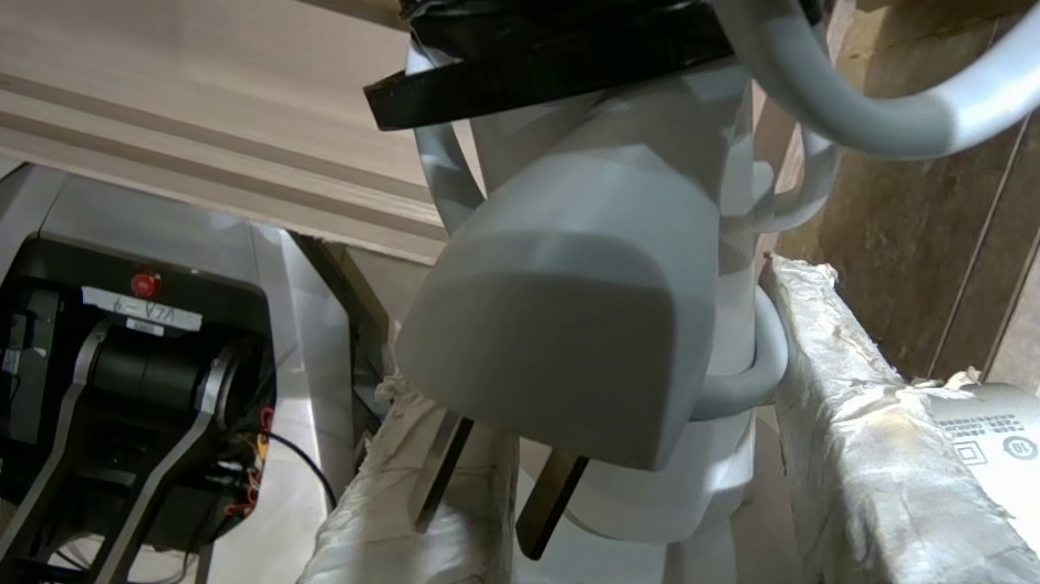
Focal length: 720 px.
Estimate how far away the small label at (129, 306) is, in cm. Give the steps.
Real size ≈ 12.8 cm
Opposite edges: (82, 294), (200, 324)
Size in pixels = sqrt((200 - 82)^2 + (324 - 294)^2) = 122 px
Depth = focal length * real size / size in pixels = 720 * 12.8 / 122 = 75.5 cm
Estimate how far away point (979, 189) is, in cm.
55.7
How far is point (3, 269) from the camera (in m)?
0.760
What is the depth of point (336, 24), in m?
0.701
